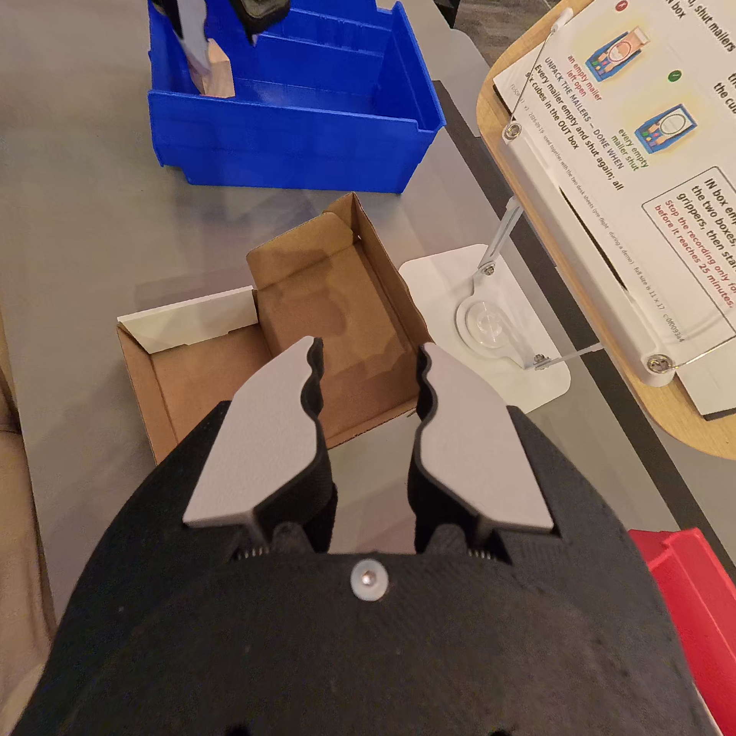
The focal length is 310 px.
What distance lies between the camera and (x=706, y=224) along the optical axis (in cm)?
19.0

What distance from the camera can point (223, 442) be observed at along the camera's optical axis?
3.05 inches

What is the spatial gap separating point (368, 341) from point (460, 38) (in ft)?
2.380

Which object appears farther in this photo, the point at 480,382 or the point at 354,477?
the point at 354,477

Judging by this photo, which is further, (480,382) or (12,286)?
(12,286)

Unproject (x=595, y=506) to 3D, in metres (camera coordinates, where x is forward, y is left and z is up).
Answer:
(0.065, -0.048, -0.029)

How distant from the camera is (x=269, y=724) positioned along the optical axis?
0.036 m

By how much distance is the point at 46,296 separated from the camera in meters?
0.280

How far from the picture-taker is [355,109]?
1.501ft

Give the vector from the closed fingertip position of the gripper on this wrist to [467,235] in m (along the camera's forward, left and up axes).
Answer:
(0.289, -0.140, 0.175)

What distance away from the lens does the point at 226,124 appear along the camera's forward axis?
0.945ft

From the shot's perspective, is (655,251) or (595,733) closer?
(595,733)

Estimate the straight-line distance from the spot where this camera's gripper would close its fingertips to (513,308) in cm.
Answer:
32.9

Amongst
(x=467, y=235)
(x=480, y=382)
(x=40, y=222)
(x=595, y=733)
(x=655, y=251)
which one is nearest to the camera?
(x=595, y=733)

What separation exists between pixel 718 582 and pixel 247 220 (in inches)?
21.53

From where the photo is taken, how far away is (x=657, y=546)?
9.69 inches

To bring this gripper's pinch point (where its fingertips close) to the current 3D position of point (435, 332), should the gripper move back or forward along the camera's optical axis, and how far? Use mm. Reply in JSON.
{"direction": "forward", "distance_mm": 222}

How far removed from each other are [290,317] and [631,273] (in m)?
0.247

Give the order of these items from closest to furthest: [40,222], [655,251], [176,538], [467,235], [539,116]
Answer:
[176,538] < [655,251] < [539,116] < [40,222] < [467,235]

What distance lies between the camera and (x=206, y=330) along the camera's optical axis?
0.290 meters

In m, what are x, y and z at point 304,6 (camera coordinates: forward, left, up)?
(0.369, 0.076, 0.432)

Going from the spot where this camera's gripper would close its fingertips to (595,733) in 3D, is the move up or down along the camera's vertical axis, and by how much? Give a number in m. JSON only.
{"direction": "down", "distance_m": 0.053}

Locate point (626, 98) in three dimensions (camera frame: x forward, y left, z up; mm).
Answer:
(208, -174, 181)

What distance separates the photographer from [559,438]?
36.4 cm

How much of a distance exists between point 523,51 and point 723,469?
0.546 metres

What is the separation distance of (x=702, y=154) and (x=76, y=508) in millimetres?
497

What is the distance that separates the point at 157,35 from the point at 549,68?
0.387 meters
